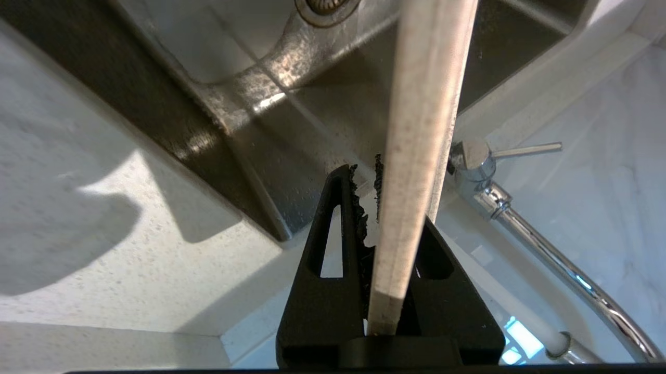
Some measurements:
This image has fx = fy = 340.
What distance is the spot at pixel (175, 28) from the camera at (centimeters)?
Depth: 34.3 cm.
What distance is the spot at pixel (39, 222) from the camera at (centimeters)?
Depth: 19.8 cm.
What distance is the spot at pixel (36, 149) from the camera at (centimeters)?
Depth: 17.0 cm.
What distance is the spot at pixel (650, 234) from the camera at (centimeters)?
Depth: 42.4 cm.
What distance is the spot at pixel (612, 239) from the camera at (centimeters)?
Depth: 42.7 cm.
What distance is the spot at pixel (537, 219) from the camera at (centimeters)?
Depth: 44.9 cm.
